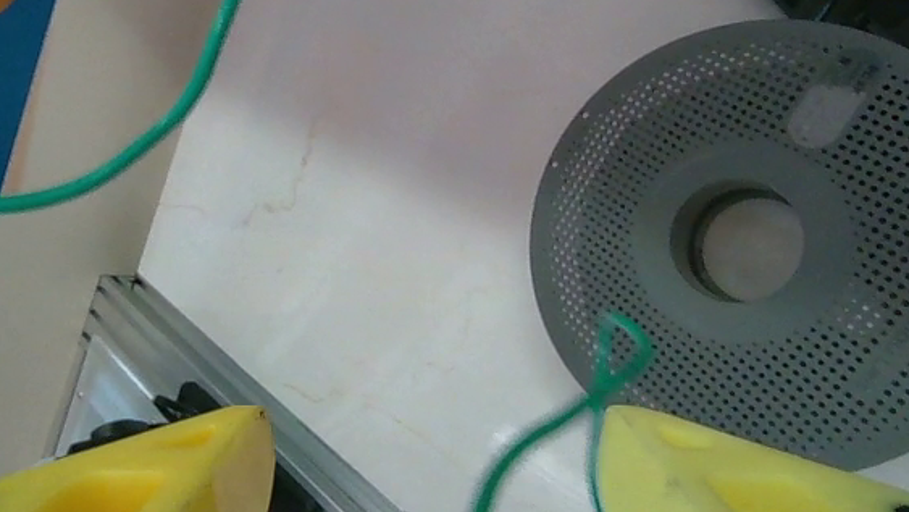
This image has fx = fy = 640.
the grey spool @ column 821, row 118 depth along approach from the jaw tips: 18.7 cm.
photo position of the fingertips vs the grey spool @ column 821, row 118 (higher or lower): Lower.
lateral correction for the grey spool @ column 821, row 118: Right.
